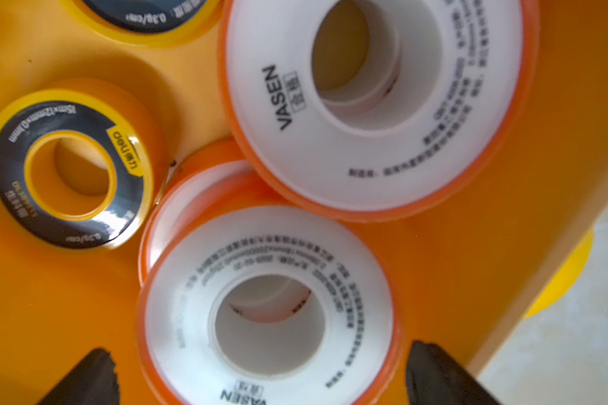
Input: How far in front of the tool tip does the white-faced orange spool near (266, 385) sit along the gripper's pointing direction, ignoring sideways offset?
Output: 0.7 centimeters
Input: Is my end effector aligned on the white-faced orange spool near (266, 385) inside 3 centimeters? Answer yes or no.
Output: yes
